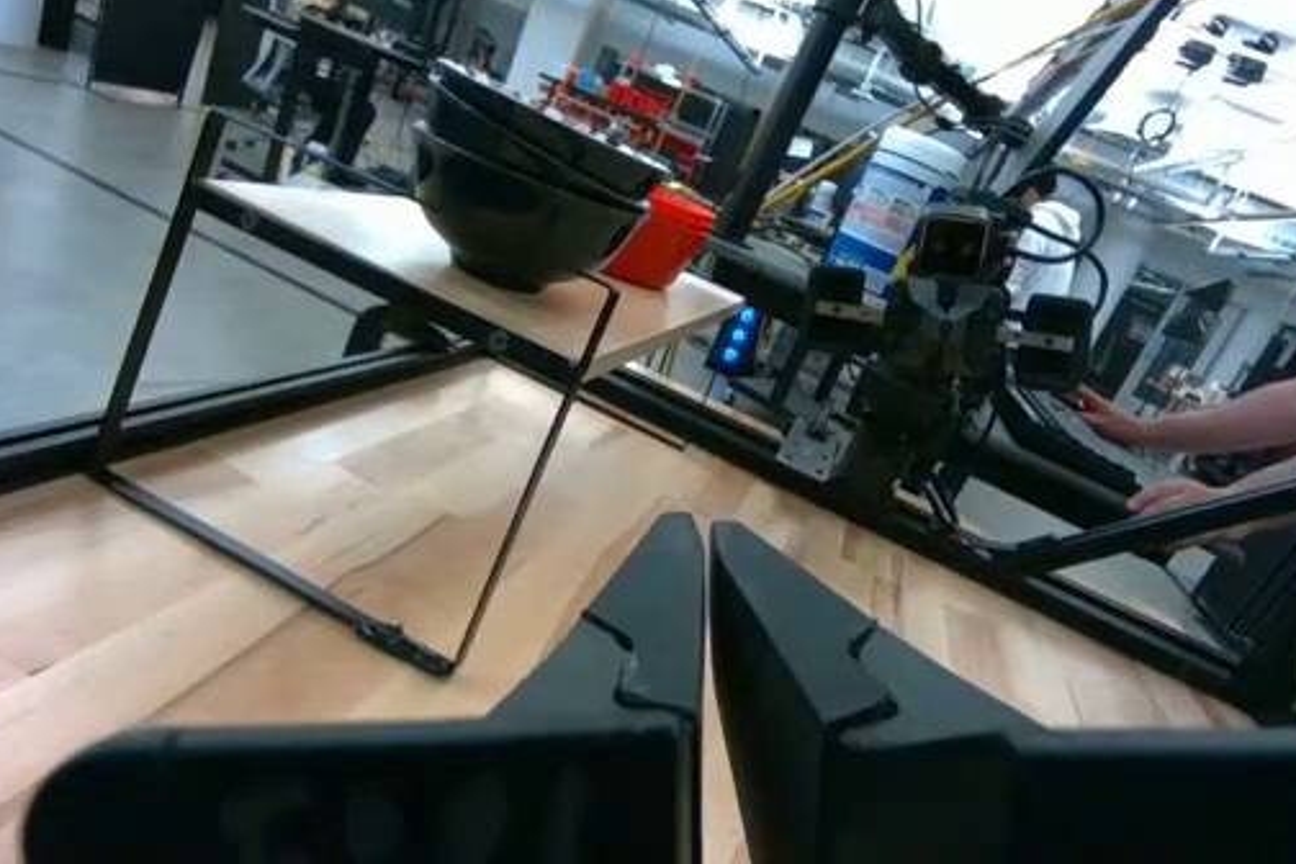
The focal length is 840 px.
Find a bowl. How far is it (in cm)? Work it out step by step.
Pixel: (531, 232)
Endpoints: (414, 186), (602, 263)
Span in pixels = √((602 - 414)² + (263 - 186)²) = 203 px
Actual span ≈ 10.8 cm
Depth = focal length · actual span / span in pixels = 840 · 10.8 / 203 = 44.7 cm
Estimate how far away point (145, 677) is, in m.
0.361
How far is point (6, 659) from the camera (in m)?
0.339
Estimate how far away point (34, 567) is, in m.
0.389
